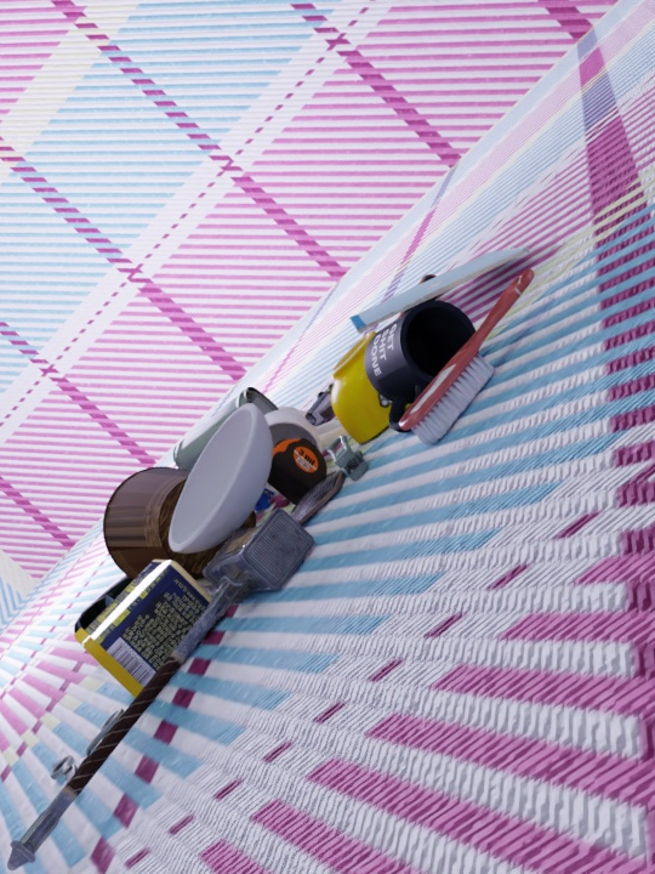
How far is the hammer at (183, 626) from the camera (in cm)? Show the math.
Opposite edges: (311, 534), (8, 867)
Actual span parallel to the image plane ≈ 34.4 cm
Apparent span = √((311 - 8)² + (867 - 534)²) = 450 px
Focal length ≈ 1110 px
Distance = focal length · actual span / apparent span = 1110 · 34.4 / 450 = 84.9 cm
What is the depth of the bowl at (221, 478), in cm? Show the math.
Opposite edges: (254, 404), (180, 553)
Actual span parallel to the image plane ≈ 15.0 cm
Apparent span = √((254 - 180)² + (553 - 404)²) = 166 px
Distance = focal length · actual span / apparent span = 1110 · 15.0 / 166 = 100.3 cm
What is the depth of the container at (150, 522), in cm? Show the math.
Opposite edges: (106, 547), (219, 547)
Actual span parallel to the image plane ≈ 11.7 cm
Apparent span = 219 - 106 = 113 px
Distance = focal length · actual span / apparent span = 1110 · 11.7 / 113 = 114.9 cm
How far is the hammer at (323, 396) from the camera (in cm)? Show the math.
Opposite edges: (436, 275), (310, 420)
Actual span parallel to the image plane ≈ 21.9 cm
Apparent span = √((436 - 310)² + (420 - 275)²) = 192 px
Distance = focal length · actual span / apparent span = 1110 · 21.9 / 192 = 126.6 cm
